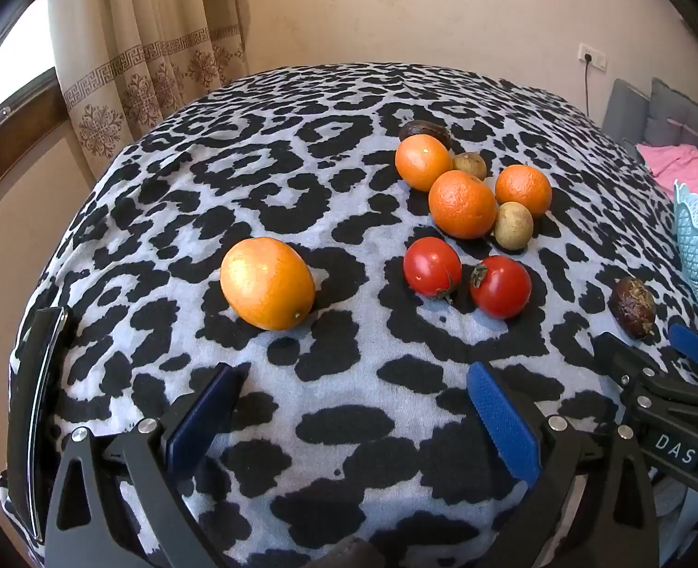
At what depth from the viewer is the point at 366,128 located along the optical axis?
0.757ft

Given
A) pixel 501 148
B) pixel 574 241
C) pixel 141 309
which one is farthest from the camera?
pixel 501 148

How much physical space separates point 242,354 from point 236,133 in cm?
23.0

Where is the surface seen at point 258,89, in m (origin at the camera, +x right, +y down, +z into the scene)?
(-0.140, -0.299, 0.346)

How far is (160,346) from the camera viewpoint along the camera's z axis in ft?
0.38

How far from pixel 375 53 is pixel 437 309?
3.897 feet

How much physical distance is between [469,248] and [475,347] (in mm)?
59

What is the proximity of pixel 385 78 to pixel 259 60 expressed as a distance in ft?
3.22

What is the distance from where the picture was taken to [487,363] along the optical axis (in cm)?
10.0

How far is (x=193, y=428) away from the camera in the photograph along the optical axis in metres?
0.07

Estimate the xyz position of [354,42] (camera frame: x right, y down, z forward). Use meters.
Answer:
(0.020, -0.964, 0.824)

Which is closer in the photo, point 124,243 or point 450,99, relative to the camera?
point 124,243

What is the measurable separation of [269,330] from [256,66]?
1.32m

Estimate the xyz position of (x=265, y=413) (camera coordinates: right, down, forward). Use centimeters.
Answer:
(-3.3, 5.1, 10.0)

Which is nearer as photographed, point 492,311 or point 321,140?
point 492,311

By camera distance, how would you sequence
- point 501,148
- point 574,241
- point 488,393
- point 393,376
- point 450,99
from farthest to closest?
point 450,99 → point 501,148 → point 574,241 → point 393,376 → point 488,393

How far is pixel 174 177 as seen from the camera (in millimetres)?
200

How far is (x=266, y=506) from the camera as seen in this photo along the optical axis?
0.08 m

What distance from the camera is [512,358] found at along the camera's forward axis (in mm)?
110

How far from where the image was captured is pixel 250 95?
1.077ft

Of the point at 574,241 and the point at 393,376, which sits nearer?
the point at 393,376

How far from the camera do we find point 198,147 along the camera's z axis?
0.21m
